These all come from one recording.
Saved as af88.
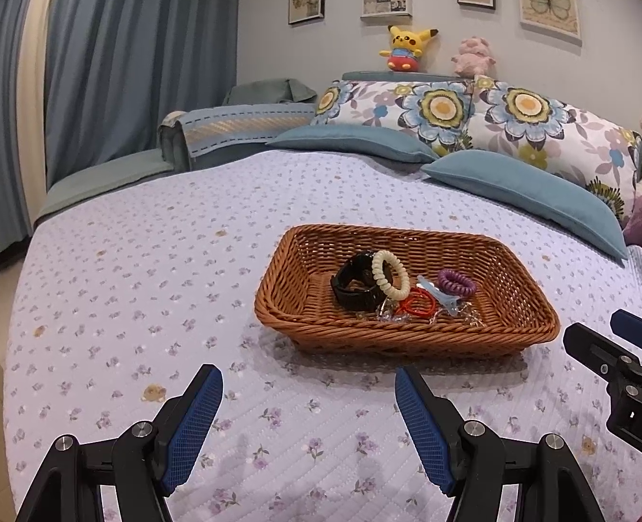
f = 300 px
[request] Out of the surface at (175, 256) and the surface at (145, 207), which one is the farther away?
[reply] surface at (145, 207)
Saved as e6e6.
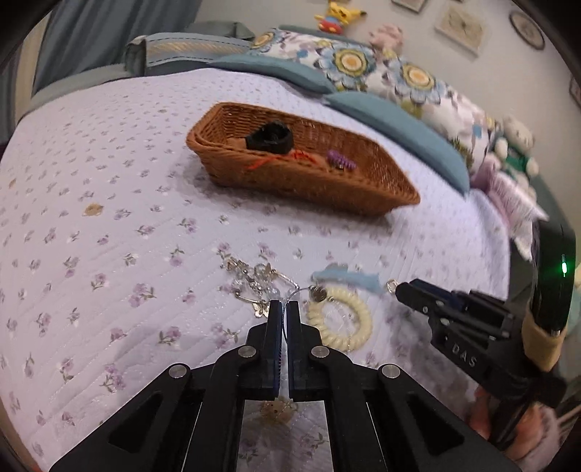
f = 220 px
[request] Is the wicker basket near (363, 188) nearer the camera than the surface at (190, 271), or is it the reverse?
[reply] surface at (190, 271)
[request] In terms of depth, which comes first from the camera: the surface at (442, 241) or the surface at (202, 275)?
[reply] surface at (202, 275)
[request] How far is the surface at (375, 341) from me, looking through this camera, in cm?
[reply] 15.8
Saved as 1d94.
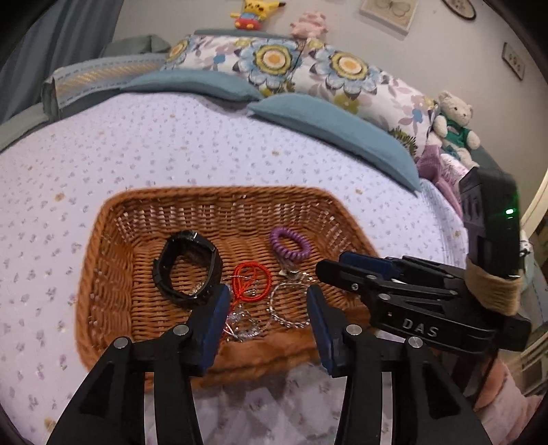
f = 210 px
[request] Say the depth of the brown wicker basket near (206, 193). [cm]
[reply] 21.9
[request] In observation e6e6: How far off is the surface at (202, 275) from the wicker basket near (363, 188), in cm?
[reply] 17.5
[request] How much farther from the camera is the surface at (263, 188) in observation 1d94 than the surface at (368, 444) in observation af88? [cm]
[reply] 6.7
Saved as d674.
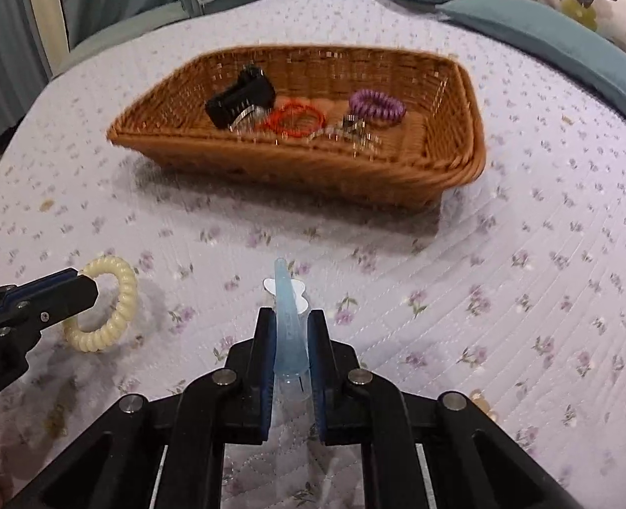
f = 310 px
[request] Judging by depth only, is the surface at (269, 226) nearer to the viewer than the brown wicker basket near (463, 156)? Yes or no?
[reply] No.
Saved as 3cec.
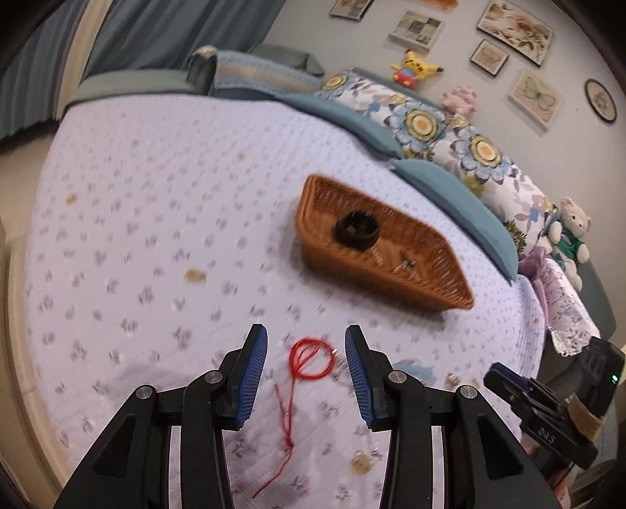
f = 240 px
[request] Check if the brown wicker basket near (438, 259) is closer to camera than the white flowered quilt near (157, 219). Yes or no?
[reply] No.
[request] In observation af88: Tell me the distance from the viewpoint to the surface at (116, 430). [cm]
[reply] 16.0
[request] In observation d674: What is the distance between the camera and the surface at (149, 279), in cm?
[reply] 17.6
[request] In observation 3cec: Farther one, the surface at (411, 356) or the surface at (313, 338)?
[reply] surface at (411, 356)
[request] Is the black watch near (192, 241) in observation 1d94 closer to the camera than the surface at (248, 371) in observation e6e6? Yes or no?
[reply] No.
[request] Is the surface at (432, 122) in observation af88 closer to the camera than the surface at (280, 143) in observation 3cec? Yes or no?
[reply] No.
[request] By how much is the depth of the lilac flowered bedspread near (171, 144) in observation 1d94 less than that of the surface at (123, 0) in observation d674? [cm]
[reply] 79.9
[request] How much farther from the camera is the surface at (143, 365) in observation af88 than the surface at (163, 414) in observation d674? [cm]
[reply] 15.8
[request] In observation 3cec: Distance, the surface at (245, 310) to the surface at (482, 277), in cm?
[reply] 66.3
